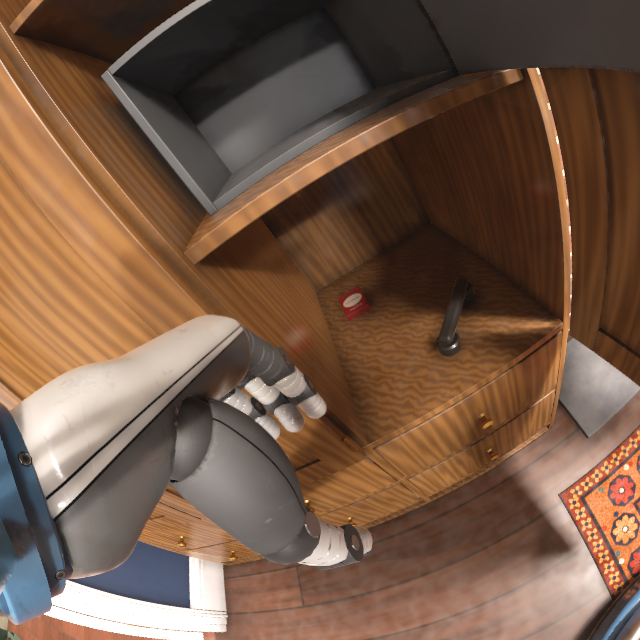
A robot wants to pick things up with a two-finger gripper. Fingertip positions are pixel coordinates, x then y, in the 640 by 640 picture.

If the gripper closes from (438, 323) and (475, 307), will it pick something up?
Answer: Yes

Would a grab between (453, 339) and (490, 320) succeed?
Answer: No

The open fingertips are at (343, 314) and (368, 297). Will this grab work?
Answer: Yes

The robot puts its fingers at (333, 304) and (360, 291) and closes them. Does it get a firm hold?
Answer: No

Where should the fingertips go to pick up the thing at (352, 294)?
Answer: [[341, 312], [369, 295]]

